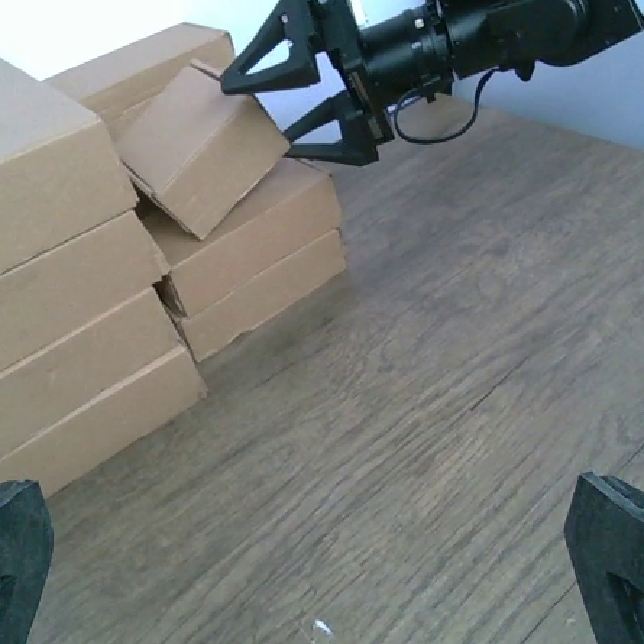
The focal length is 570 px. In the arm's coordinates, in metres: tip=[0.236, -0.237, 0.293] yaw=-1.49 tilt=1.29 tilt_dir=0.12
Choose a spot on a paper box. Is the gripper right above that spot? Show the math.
Paper box: at (201, 145)
Going straight down, the gripper lands: below the image
Gap right in the image: about -0.094 m
Gap up in the image: about 0.360 m
Image right, in the arm's axes = (cos(yaw), sin(yaw)) = (cos(-1.49), sin(-1.49)) = (0.081, -0.997)
Image up, in the arm's axes = (-sin(yaw), cos(yaw)) = (0.997, 0.081)
Move = gap right * image right + gap up * image up = -0.094 * (0.081, -0.997) + 0.360 * (0.997, 0.081) = (0.351, 0.123) m
Target = tip + move = (0.236, -0.237) + (0.351, 0.123) = (0.587, -0.114) m
Distance to move = sqrt(0.351^2 + 0.123^2) = 0.372 m
Lined up (within 0.02 m)? 0.372 >= 0.02, so no
